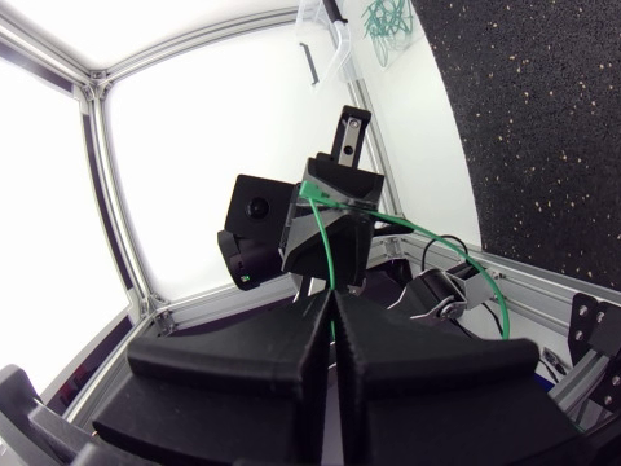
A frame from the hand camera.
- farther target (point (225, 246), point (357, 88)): point (357, 88)
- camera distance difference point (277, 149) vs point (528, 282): 43.1 cm
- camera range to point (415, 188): 67.1 cm
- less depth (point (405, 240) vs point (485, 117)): point (485, 117)
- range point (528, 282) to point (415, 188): 38.7 cm
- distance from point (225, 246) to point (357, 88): 65.6 cm
